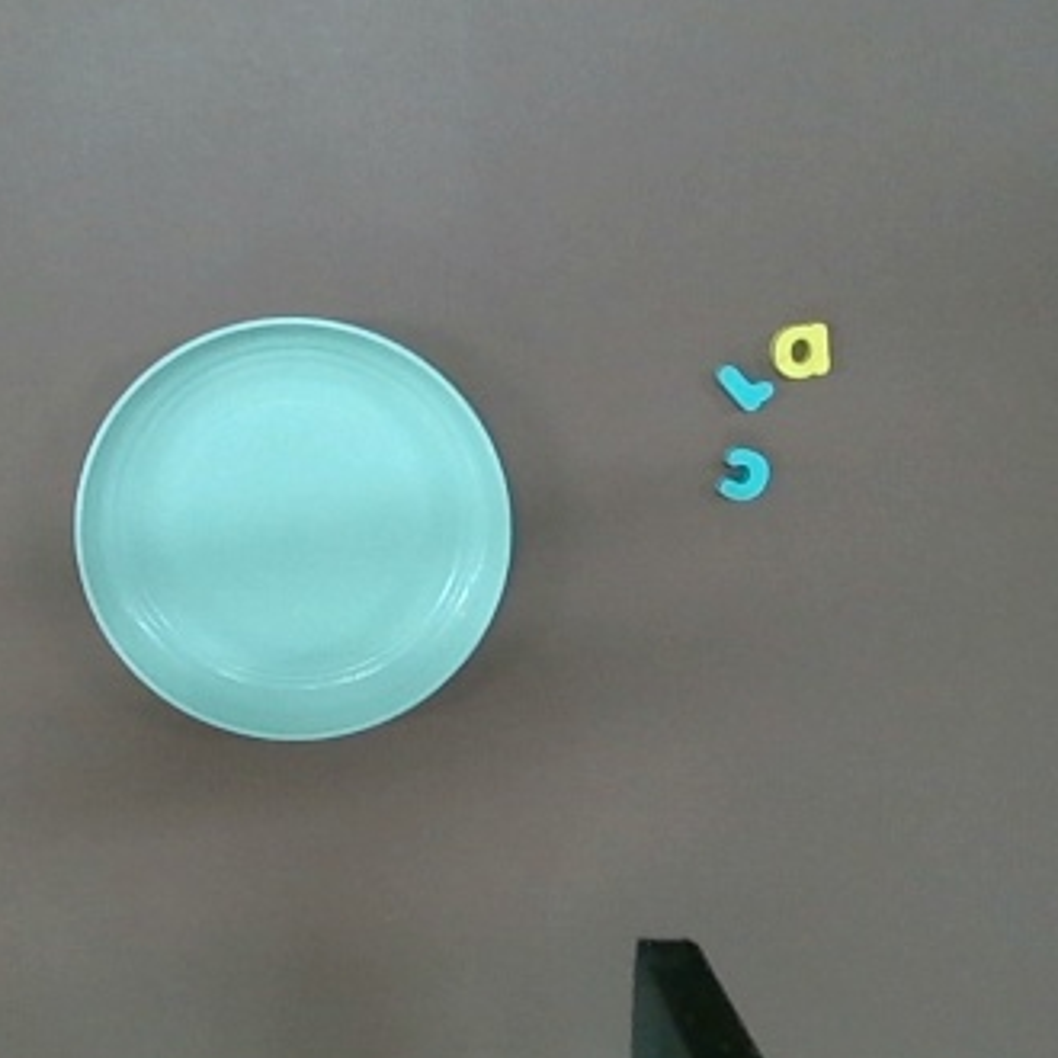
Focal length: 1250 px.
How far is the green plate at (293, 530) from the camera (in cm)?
56.9
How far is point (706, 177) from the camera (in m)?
0.56
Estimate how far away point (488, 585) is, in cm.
57.4
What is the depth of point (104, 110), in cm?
54.6
